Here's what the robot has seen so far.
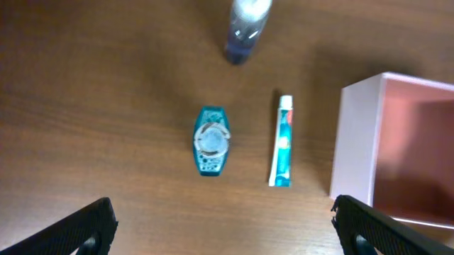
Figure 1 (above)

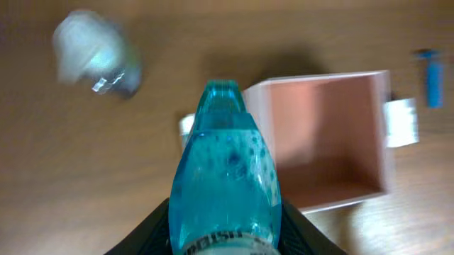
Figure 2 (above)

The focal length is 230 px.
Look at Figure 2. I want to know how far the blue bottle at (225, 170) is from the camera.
7.2cm.
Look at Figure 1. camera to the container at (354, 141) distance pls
33.9cm.
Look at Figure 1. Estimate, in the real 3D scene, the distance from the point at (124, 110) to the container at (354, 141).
35.2cm.
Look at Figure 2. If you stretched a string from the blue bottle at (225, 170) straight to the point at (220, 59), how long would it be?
34.3cm.
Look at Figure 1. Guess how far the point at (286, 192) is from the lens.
37.0cm.
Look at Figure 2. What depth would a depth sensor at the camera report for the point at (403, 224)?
46.7cm.
